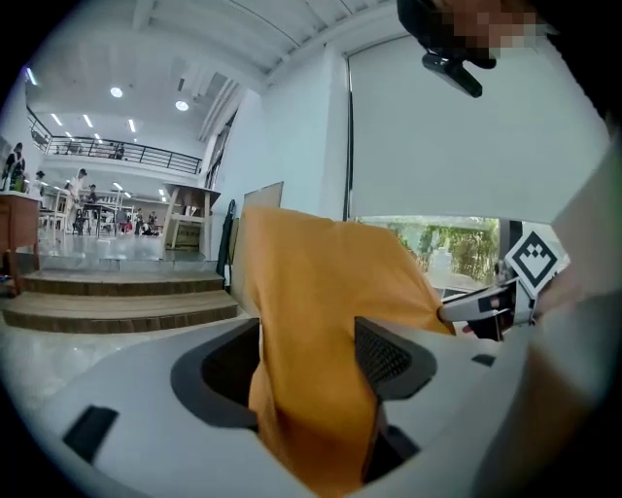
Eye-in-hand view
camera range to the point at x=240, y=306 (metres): 1.13
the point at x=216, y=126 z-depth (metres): 4.09
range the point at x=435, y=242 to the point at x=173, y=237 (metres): 2.95
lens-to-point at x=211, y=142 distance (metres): 4.50
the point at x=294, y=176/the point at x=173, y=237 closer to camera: point at x=294, y=176
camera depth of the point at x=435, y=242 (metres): 0.66
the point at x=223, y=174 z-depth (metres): 2.04
